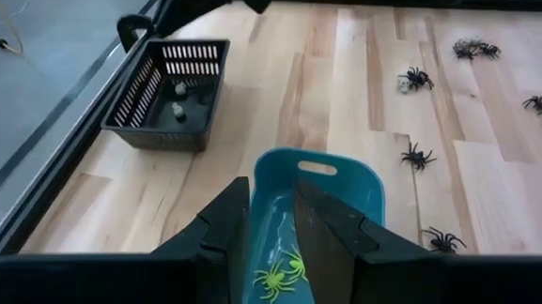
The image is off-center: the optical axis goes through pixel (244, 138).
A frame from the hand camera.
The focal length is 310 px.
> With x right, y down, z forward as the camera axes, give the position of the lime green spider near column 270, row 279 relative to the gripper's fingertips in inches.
(0.4, 3.8, 5.4)
